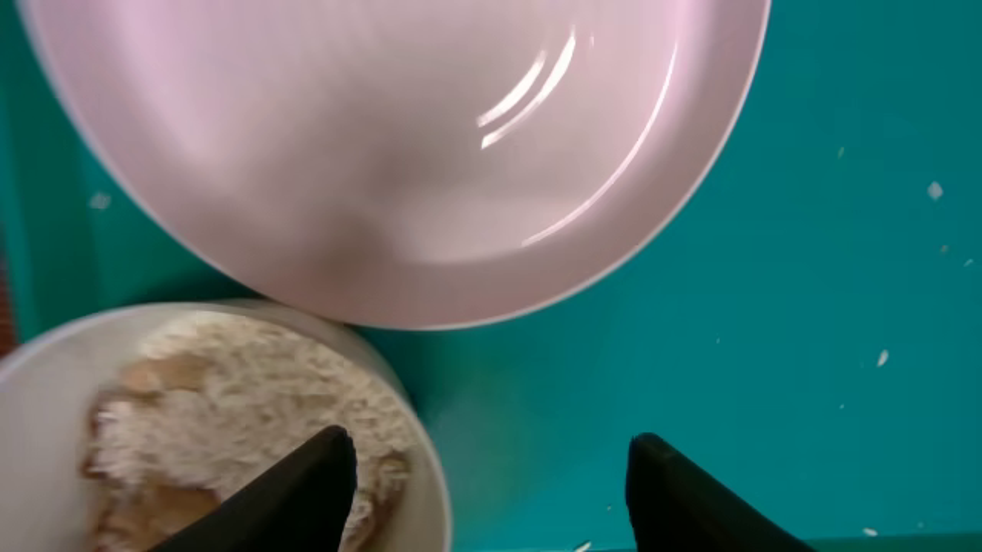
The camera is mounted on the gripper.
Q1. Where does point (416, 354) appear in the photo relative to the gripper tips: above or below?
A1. In the photo, point (416, 354) is above the gripper tips.

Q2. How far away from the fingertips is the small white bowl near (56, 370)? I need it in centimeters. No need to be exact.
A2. From the end effector fingertips to the small white bowl near (56, 370) it is 11 cm.

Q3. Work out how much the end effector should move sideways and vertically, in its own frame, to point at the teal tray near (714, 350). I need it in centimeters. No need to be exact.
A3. In the gripper's frame, pointing the fingers straight at the teal tray near (714, 350) calls for a shift of 8 cm right and 3 cm down.

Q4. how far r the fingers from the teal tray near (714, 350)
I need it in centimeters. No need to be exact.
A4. Measured from the fingertips, the teal tray is 12 cm away.

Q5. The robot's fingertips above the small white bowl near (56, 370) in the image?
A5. No.

